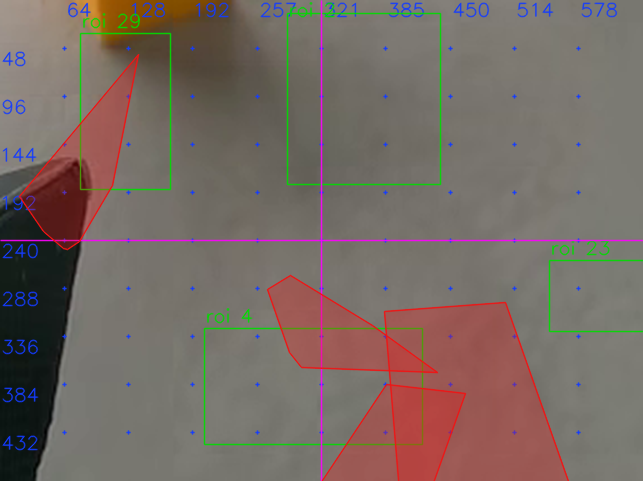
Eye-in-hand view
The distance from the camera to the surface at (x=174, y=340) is 5.3 inches.
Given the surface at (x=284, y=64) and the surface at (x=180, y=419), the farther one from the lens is the surface at (x=284, y=64).
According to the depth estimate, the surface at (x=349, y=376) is 5.4 inches from the camera.
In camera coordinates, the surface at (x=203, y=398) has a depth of 5.1 inches.
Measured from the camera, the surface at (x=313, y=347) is 5.4 inches away.
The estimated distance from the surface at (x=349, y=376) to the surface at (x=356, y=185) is 1.3 inches.
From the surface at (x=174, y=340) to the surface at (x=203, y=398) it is 0.4 inches.
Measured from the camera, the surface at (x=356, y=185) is 6.0 inches away.
